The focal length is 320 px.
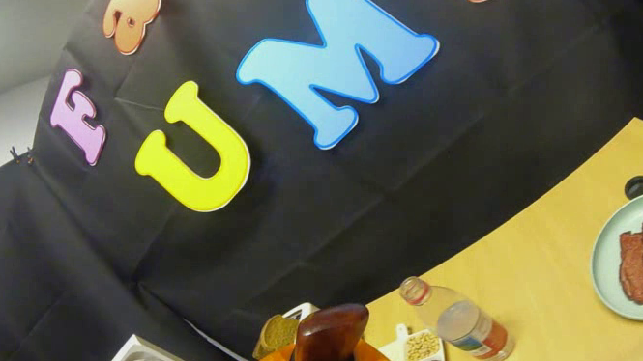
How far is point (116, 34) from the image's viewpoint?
2.248ft

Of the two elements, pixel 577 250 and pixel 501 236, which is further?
pixel 501 236

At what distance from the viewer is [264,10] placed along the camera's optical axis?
59.8 cm

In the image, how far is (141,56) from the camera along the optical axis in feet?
2.287

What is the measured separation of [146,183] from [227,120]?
348 mm

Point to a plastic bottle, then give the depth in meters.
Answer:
(459, 320), 0.293 meters

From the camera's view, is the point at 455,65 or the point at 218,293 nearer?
the point at 455,65

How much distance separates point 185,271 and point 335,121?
2.256 feet

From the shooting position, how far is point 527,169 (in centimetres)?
57.4

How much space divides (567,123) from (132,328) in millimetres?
1412

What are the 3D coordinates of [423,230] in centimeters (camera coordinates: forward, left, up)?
(69.5, -23.9, -12.9)

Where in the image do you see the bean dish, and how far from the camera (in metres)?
[418,351], 0.455 metres

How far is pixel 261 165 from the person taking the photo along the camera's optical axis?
0.733 m

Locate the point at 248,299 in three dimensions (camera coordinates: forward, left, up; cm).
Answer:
(87.2, 22.6, -41.1)

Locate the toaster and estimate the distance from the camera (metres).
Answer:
[280,332], 0.499 metres

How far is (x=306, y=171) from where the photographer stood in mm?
714

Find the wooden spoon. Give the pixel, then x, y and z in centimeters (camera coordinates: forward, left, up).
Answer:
[329, 340], at (9.7, -0.3, -6.4)

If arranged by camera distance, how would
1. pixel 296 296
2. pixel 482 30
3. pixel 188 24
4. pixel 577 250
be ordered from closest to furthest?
pixel 577 250, pixel 482 30, pixel 188 24, pixel 296 296

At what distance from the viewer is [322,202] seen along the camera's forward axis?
2.399 ft

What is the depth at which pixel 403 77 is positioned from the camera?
1.936ft

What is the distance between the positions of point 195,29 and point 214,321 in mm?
1017
